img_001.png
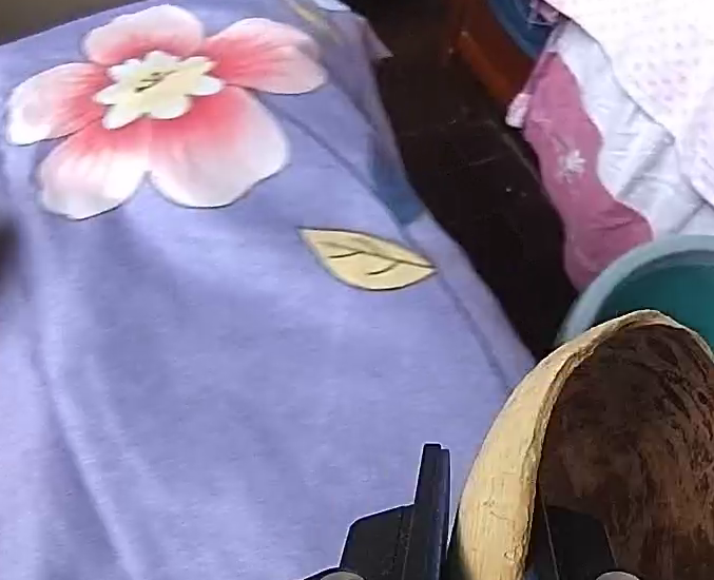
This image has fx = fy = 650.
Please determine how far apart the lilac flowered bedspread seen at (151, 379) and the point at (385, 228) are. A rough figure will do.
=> 0.11 m
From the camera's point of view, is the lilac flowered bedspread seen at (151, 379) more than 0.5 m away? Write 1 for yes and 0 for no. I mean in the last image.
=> 0
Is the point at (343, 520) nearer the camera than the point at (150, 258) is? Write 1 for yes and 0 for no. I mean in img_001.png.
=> 1
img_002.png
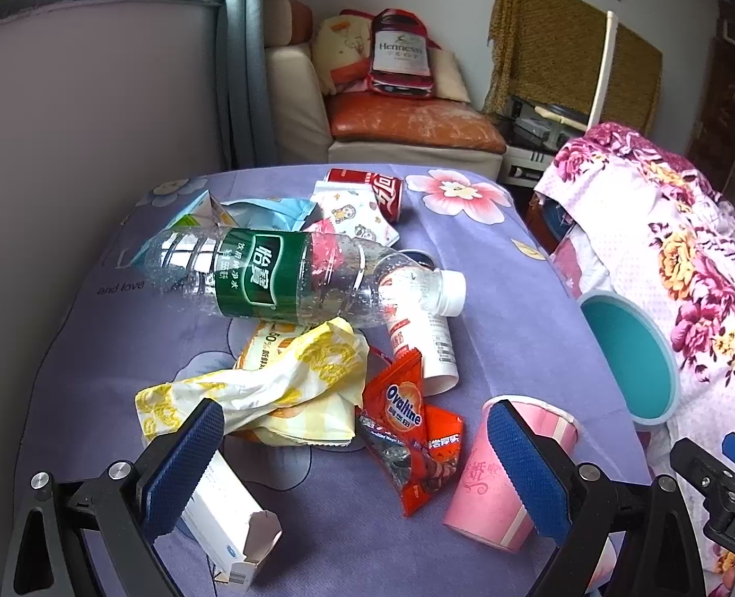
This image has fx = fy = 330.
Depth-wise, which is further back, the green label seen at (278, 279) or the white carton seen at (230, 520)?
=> the green label
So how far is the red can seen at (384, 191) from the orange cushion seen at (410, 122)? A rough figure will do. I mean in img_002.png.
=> 0.81 m
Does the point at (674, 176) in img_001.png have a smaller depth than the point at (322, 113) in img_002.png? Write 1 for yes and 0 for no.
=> 1
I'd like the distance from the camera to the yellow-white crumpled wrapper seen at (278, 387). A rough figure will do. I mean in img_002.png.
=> 0.15 m
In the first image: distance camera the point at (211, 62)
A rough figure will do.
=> 0.31 m
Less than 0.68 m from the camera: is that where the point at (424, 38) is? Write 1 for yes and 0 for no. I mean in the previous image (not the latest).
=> 0
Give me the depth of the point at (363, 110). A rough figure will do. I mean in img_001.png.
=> 0.32 m
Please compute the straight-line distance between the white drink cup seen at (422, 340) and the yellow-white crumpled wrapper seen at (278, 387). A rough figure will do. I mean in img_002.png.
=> 0.11 m
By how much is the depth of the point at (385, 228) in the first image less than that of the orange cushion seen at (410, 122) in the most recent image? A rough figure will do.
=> 0.73 m
